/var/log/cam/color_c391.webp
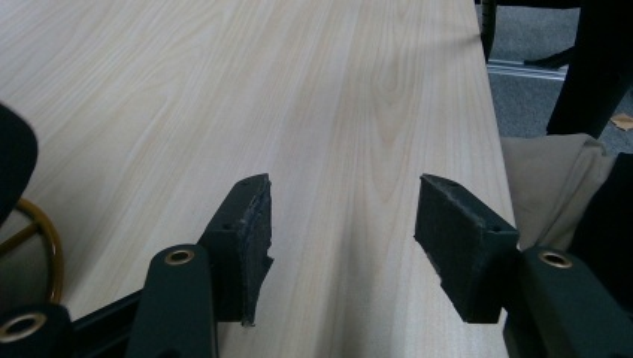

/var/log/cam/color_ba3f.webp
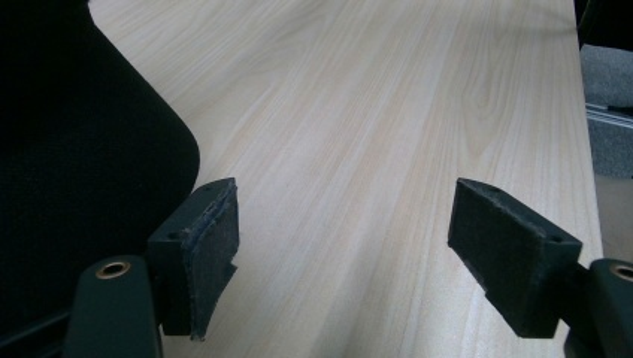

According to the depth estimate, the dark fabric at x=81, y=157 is 10.1 cm from the camera.
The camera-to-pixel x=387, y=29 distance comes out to 31.4 cm.
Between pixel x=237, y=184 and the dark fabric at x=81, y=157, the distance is 10.5 cm.
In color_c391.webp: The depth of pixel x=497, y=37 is 137.8 cm.
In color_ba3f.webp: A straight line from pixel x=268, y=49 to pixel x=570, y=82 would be 25.5 cm long.
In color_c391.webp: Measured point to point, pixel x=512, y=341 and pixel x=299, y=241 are 11.3 cm apart.
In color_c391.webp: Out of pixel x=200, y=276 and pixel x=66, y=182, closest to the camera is pixel x=200, y=276.
